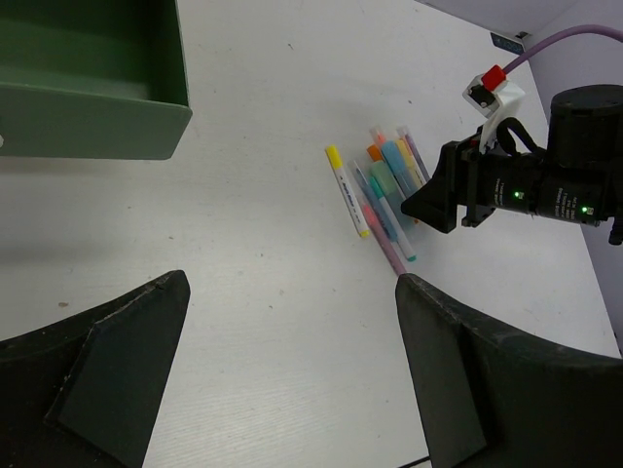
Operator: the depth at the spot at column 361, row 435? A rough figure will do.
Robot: 41 centimeters
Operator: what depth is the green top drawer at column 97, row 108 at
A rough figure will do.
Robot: 17 centimeters
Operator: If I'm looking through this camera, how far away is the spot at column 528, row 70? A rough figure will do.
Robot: 80 centimeters
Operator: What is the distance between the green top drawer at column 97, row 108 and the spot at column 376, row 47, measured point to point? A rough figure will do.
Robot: 52 centimeters
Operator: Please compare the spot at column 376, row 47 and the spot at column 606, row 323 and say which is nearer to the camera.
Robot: the spot at column 376, row 47
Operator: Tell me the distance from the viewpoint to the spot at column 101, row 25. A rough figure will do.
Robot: 24 centimeters
